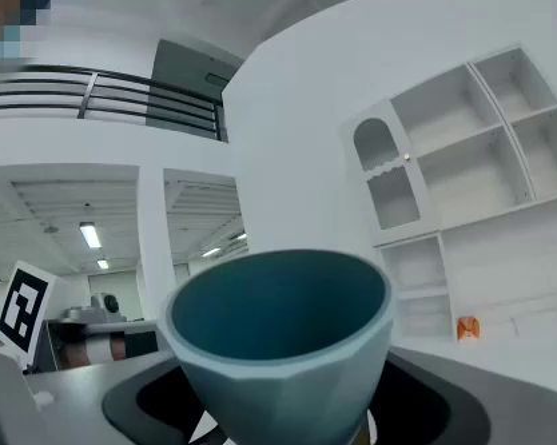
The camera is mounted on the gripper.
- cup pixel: (275, 332)
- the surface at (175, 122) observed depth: 219.0 cm
